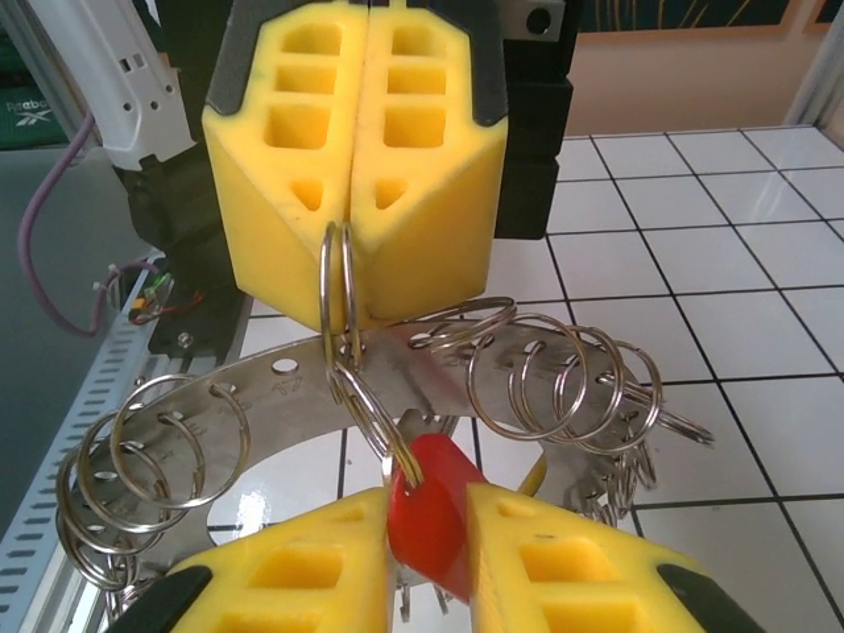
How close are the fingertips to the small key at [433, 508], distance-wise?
Close to 0.010 m.

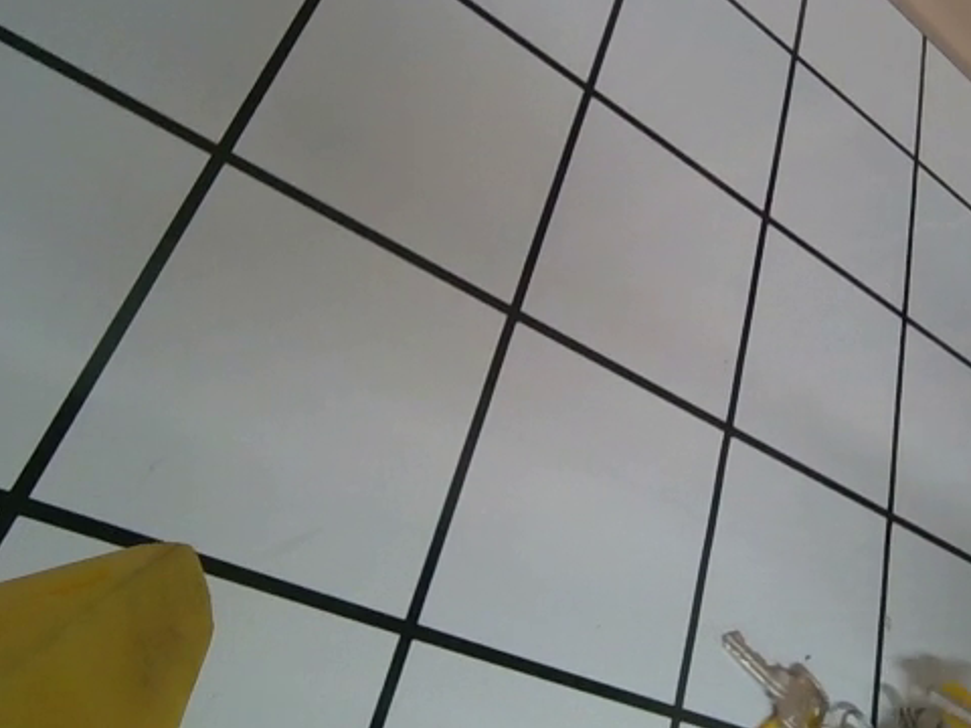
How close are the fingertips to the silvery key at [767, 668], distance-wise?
Close to 0.227 m.

